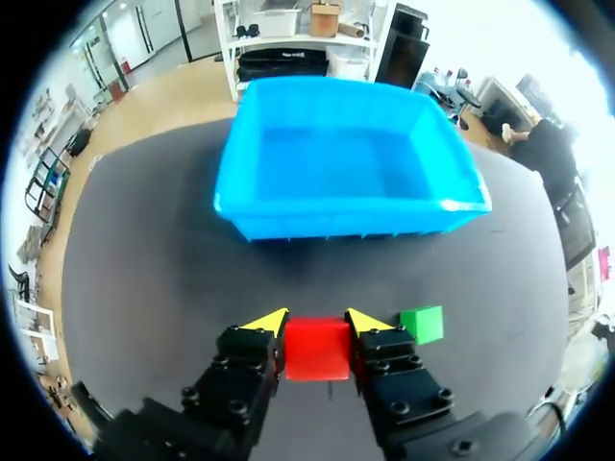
the surface at [433, 202] ↔ the surface at [407, 173] distance - 10.9 cm.
the surface at [196, 88] depth from viewpoint - 139.0 cm.
nearer item, the surface at [366, 174] vs the surface at [327, 245] - The surface at [327, 245].
range to the surface at [313, 141] - 22.0 cm.
estimated depth of the surface at [407, 173] - 21.9 cm.
the surface at [244, 398] distance from lens - 4.3 cm.
